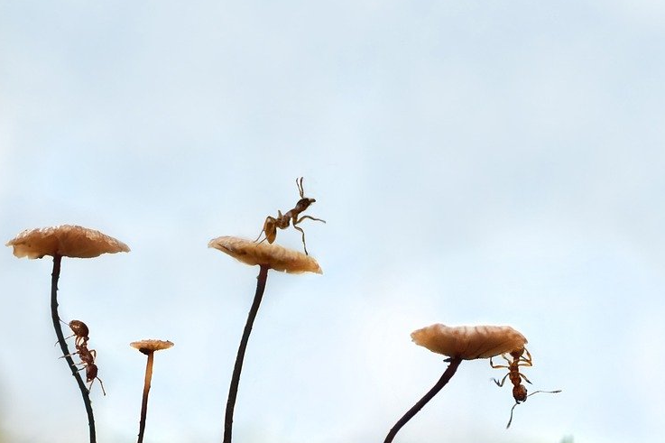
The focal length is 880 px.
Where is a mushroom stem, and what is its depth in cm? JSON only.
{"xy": [78, 381], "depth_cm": 8.2}
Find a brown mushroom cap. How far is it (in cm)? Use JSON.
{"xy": [65, 242], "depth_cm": 7.9}
